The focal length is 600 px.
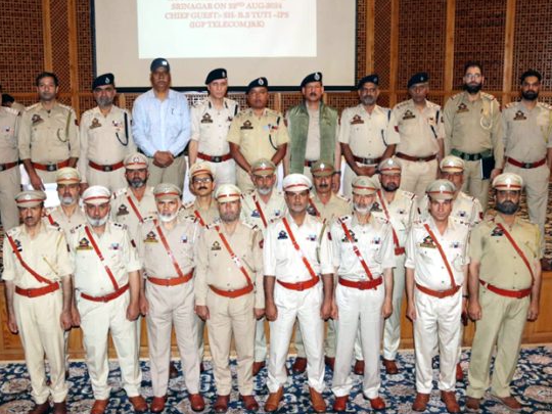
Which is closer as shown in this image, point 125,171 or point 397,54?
point 125,171

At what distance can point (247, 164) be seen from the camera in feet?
19.1

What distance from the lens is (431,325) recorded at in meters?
4.59

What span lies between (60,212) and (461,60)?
8038mm

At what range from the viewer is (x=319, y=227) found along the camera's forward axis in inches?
179

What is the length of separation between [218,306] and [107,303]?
831 mm

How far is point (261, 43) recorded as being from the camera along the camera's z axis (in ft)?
30.2

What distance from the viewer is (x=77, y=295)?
4596 millimetres

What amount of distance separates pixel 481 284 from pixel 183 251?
2.33m

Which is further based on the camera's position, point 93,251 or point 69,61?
point 69,61

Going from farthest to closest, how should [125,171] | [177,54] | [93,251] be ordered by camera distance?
[177,54], [125,171], [93,251]

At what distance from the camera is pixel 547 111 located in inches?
245

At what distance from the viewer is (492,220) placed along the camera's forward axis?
4.62 m

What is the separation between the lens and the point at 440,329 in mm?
4637

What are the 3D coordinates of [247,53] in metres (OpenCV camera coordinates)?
(-0.44, -2.39, 9.27)

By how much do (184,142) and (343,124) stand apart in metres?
1.65

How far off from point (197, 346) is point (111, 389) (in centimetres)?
86

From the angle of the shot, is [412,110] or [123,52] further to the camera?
[123,52]

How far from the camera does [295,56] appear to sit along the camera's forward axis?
937 centimetres

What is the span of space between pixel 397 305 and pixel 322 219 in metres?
1.22

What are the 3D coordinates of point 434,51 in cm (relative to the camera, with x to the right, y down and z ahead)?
(280, -274, 1058)

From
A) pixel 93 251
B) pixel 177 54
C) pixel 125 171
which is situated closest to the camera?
pixel 93 251

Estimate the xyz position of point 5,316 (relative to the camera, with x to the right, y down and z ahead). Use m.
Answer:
(-2.51, 1.02, 5.49)
